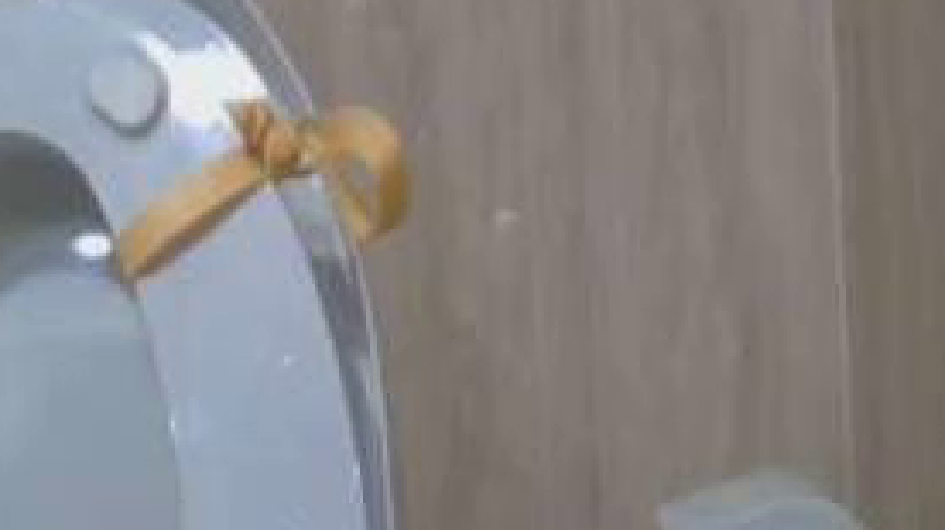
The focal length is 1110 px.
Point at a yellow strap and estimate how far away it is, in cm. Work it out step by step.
Pixel: (350, 148)
Endpoints: (167, 194), (400, 158)
Span in pixels = √((400 − 167)² + (194 − 158)²) = 236 px
True span ≈ 10.6 cm
Distance from the camera = focal length × true span ÷ span in pixels = 1110 × 10.6 ÷ 236 = 49.9 cm
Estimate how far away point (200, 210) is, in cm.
49.4
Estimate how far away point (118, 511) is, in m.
0.52
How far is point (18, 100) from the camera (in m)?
0.54
